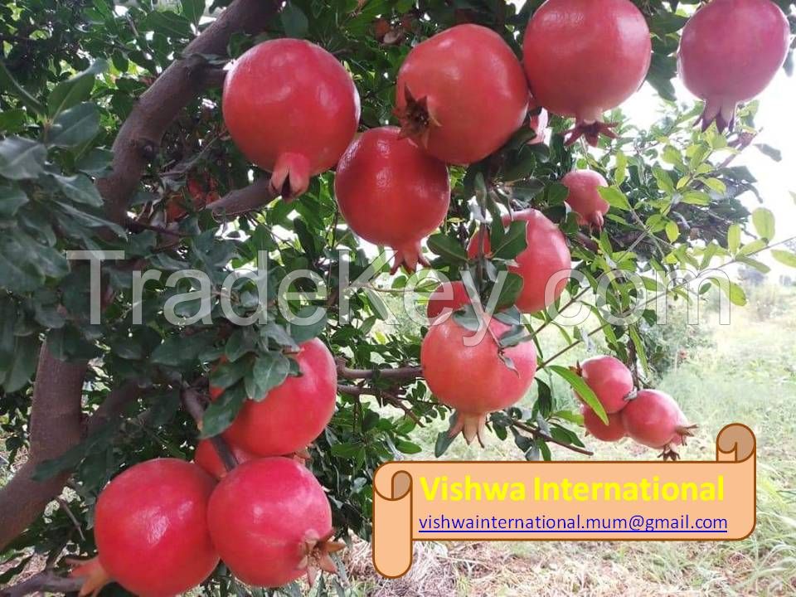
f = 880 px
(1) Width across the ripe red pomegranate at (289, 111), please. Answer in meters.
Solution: 0.089m
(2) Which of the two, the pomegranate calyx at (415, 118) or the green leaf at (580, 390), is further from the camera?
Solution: The green leaf
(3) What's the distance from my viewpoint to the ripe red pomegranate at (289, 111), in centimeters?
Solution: 57.2cm
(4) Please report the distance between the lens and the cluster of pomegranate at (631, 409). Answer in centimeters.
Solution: 97.4cm
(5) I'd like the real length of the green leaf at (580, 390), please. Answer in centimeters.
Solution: 6.8cm
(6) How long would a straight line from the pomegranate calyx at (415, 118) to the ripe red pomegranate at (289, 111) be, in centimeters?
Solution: 8.2cm
